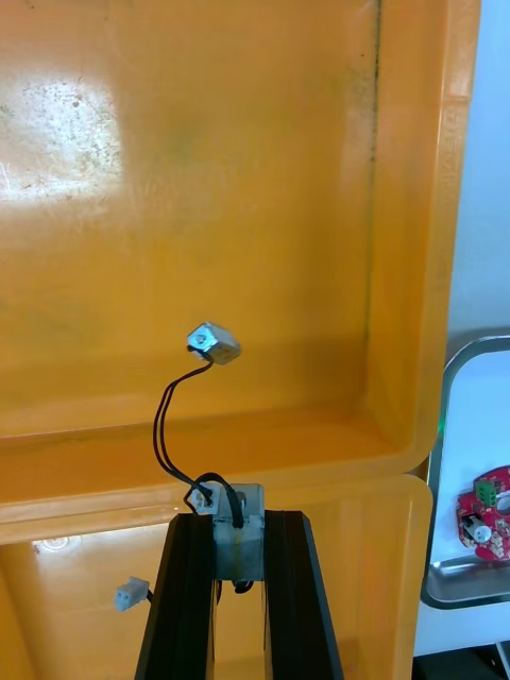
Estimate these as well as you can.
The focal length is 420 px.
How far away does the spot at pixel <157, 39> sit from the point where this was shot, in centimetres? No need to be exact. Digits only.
23
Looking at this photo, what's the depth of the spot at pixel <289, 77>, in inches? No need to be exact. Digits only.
10
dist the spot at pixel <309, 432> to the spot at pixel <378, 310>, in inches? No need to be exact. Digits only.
4
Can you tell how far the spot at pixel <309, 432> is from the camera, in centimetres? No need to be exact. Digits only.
29
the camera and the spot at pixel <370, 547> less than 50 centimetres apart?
yes
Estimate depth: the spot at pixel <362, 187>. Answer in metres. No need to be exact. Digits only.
0.27
